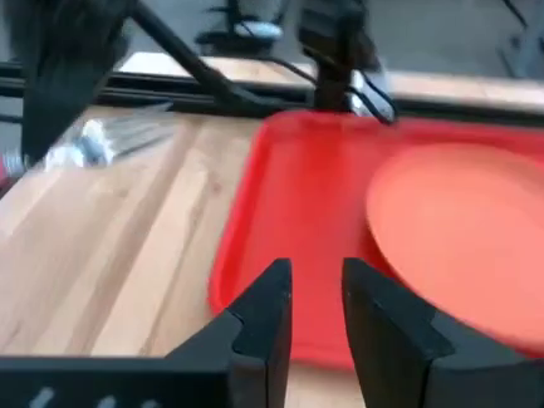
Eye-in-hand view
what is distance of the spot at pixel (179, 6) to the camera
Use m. 3.078 meters from the camera.
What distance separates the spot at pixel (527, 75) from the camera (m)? I'd say 2.512 meters.
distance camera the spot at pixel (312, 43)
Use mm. Roughly 492 millimeters from the viewpoint.
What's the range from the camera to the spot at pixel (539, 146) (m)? Maybe 0.508 meters.
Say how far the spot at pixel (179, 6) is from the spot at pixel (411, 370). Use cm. Somewhere around 345.6 centimeters.
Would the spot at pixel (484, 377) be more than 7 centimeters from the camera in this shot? no
